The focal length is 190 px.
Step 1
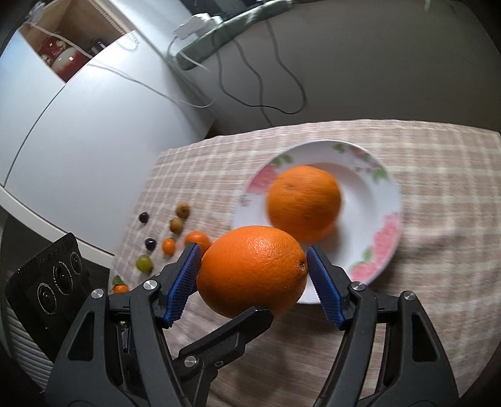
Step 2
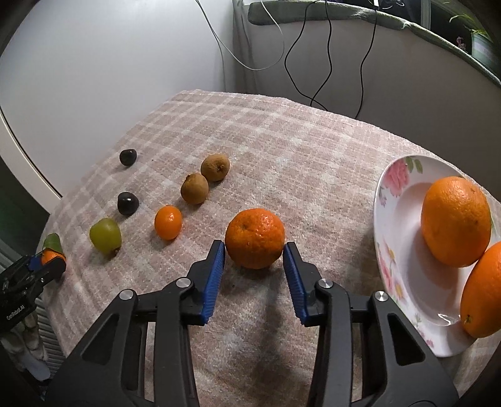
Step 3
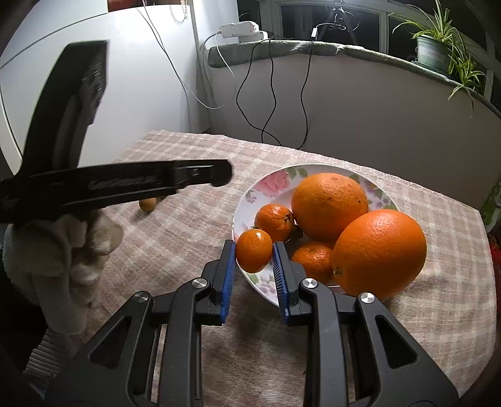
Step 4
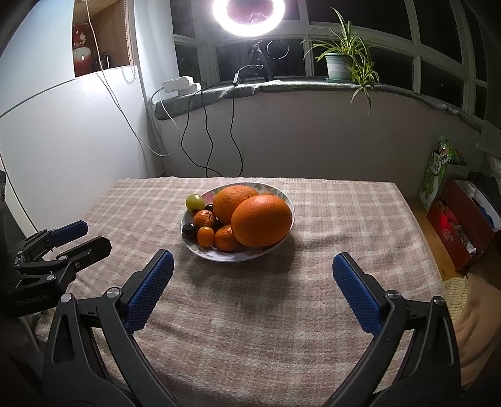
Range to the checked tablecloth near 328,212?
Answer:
320 mm
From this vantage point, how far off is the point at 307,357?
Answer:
140 mm
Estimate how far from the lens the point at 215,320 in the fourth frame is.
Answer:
187 mm
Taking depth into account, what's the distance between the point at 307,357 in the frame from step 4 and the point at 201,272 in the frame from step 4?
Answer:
175 mm
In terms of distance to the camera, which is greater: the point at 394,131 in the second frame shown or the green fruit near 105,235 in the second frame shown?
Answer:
The point at 394,131 in the second frame shown
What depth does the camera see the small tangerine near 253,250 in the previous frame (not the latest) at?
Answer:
113 mm
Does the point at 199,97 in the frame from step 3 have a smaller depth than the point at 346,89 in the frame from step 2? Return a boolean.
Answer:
False
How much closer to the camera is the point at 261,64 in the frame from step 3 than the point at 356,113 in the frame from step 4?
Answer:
76 mm
